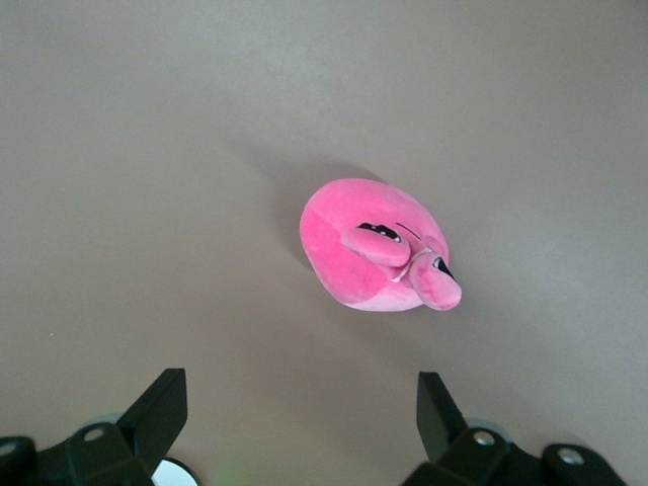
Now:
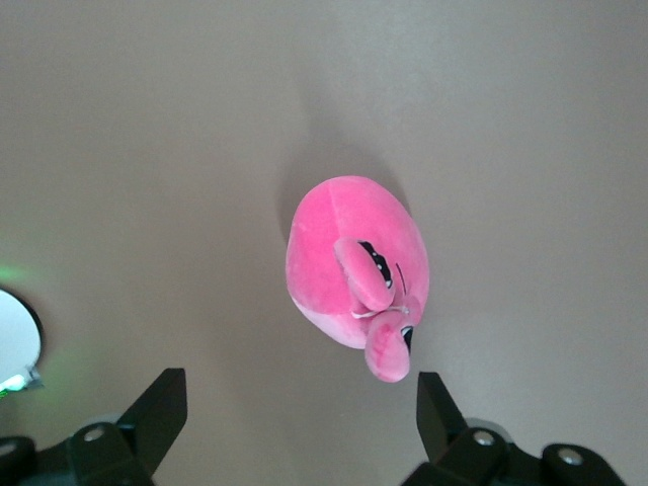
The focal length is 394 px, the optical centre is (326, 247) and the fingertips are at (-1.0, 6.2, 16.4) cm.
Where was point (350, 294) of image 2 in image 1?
[379, 267]
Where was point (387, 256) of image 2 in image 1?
[385, 222]
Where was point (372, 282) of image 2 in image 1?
[384, 246]
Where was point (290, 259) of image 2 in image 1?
[322, 278]
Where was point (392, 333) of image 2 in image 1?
[427, 271]
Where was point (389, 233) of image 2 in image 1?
[375, 206]
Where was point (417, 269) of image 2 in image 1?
[416, 216]
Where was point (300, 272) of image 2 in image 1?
[335, 281]
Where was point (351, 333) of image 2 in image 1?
[403, 295]
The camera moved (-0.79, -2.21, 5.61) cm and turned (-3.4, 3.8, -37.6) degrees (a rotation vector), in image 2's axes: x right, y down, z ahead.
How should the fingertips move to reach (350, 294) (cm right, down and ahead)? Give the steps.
Same point in image 1: (379, 267)
Lens distortion: small
Corrected for the turn = (379, 267) rotated by (3.4, -3.8, 37.6) degrees = (339, 265)
Disparity in y = 265 - 294 = -29 px
Pixels from centre = 265 - 247 = 18 px
Depth = (focal length * move down - pixels from centre * move ahead) / disparity = (394 * (-2.21) - 18 * 5.61) / (-29) = (-870.74 - 100.98) / (-29) = -971.72 / (-29) = 33.5 cm
Right of the camera = (x - centre x) * depth / focal length = (350 - 326) * 33.5 / 394 = 2.0 cm
Down from the camera = (y - centre y) * depth / focal length = (294 - 247) * 33.5 / 394 = 4.0 cm
From the fingertips = (right, down, depth) - fingertips = (2.0, 4.0, 33.5) - (-1.0, 6.2, 16.4) = (3.0, -2.2, 17.1) cm
Between the fingers? no
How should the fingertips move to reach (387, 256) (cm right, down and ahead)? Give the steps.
Same point in image 1: (385, 222)
Lens distortion: small
Corrected for the turn = (385, 222) rotated by (3.4, -3.8, 37.6) degrees = (371, 233)
Disparity in y = 233 - 256 = -23 px
Pixels from centre = 233 - 247 = -14 px
Depth = (focal length * move down - pixels from centre * move ahead) / disparity = (394 * (-2.21) - (-14) * 5.61) / (-23) = (-870.74 - (-78.54)) / (-23) = -792.2 / (-23) = 34.4 cm
Right of the camera = (x - centre x) * depth / focal length = (387 - 326) * 34.4 / 394 = 5.3 cm
Down from the camera = (y - centre y) * depth / focal length = (256 - 247) * 34.4 / 394 = 0.8 cm
From the fingertips = (right, down, depth) - fingertips = (5.3, 0.8, 34.4) - (-1.0, 6.2, 16.4) = (6.3, -5.4, 18.0) cm
Between the fingers? no
